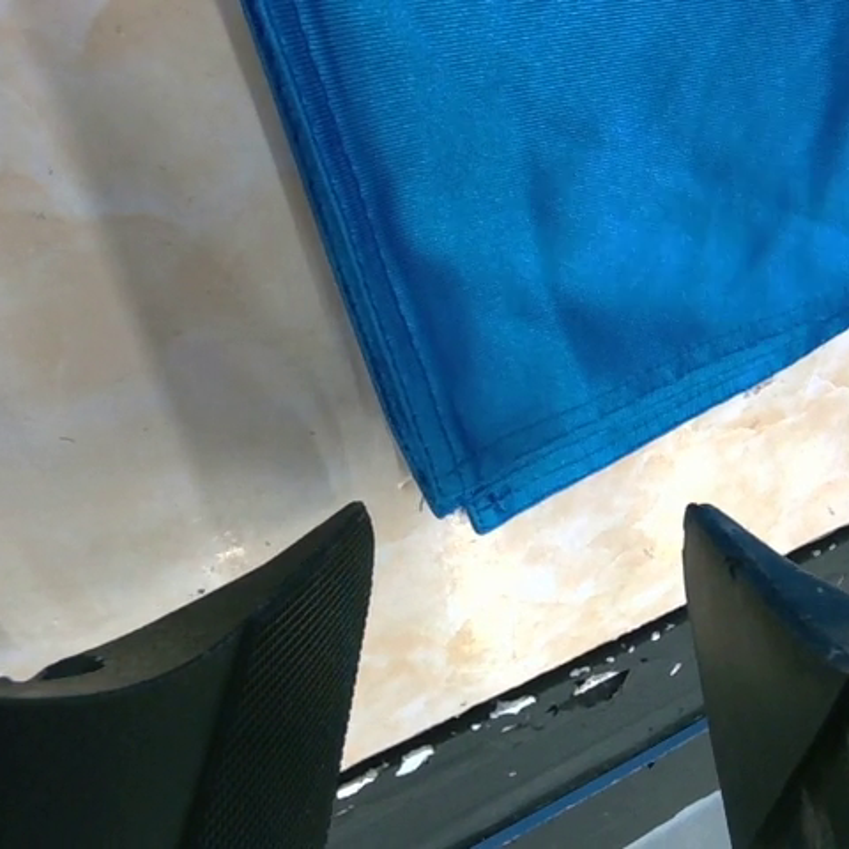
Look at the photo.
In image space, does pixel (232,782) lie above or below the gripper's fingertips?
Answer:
below
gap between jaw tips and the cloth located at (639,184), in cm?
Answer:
~7.2 centimetres
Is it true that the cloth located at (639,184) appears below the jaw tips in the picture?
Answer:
no
